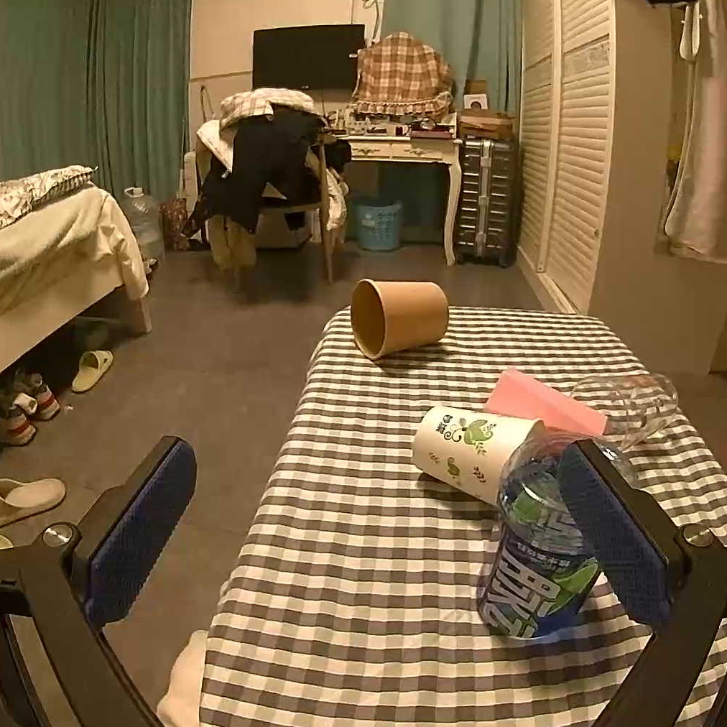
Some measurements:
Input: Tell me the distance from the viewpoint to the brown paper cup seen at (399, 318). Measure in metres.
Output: 0.464 m or so.
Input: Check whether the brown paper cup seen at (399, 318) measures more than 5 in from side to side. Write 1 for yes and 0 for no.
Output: 0
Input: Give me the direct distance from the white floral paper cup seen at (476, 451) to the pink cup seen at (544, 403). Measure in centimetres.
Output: The distance is about 7.9 cm.
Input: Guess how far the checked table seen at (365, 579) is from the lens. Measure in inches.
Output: Roughly 9.3 in from the viewpoint.
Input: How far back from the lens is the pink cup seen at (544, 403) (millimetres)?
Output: Somewhere near 318 mm.
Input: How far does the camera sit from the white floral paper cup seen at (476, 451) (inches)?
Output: I'd estimate 10.9 in.
